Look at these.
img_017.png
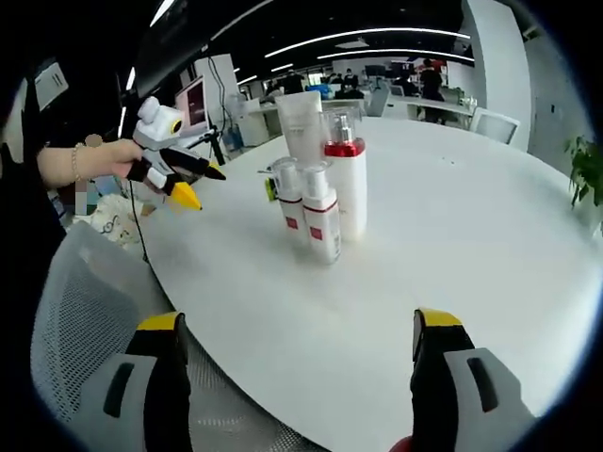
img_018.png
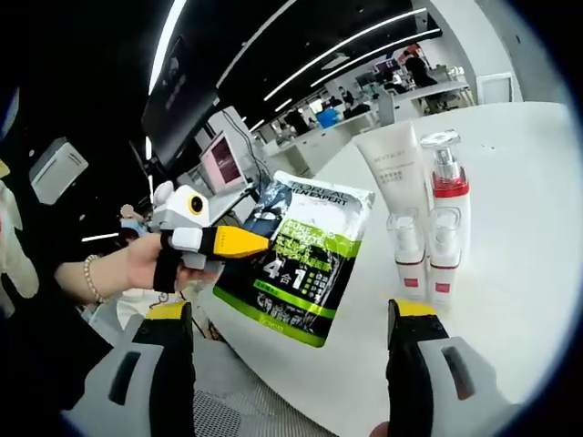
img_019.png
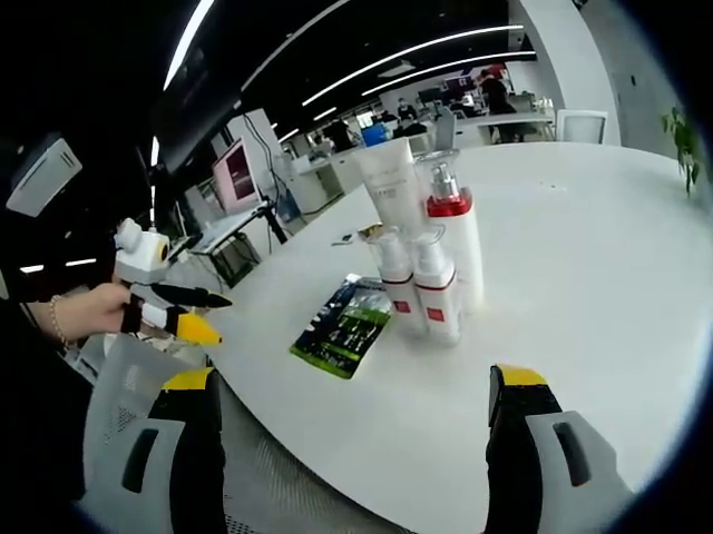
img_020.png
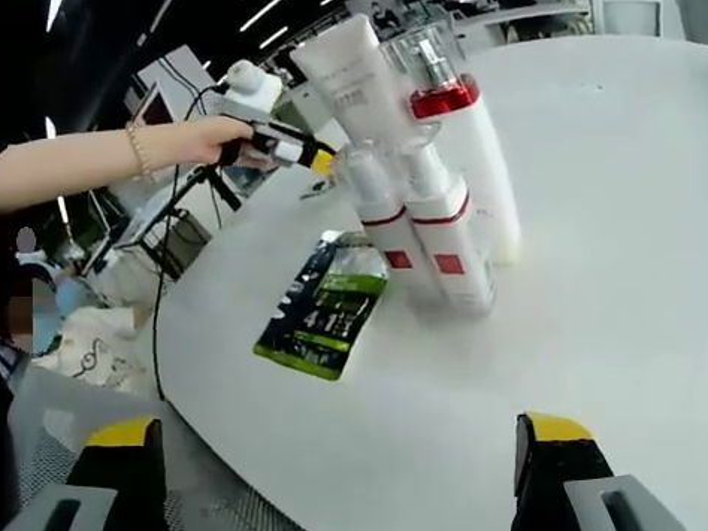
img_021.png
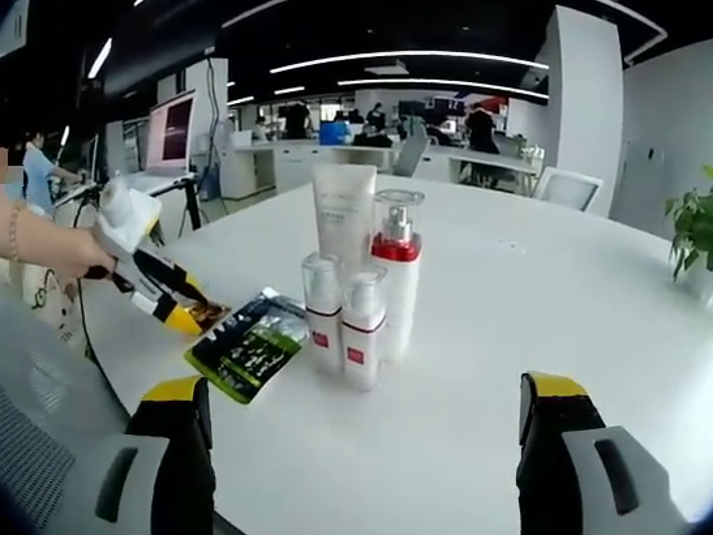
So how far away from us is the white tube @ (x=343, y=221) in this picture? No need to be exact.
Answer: 233 millimeters
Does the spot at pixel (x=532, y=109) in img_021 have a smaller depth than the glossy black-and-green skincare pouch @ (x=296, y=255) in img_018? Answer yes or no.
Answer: no
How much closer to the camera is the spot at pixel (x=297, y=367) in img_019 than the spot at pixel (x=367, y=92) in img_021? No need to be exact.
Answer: 4783 millimeters
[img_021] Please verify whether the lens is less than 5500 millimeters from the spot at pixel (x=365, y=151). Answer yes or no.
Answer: yes
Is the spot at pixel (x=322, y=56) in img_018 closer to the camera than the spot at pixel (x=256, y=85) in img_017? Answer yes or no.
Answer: yes
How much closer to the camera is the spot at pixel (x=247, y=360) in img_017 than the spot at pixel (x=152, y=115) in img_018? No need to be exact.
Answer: 500 millimeters
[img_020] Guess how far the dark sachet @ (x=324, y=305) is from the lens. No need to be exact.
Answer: 276 millimeters
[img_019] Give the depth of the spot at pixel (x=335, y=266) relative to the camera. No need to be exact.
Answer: 448 millimeters
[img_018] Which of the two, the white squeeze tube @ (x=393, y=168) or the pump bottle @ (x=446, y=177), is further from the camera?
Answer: the white squeeze tube
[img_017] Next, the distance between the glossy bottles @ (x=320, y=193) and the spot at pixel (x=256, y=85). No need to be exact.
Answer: 5707 millimeters
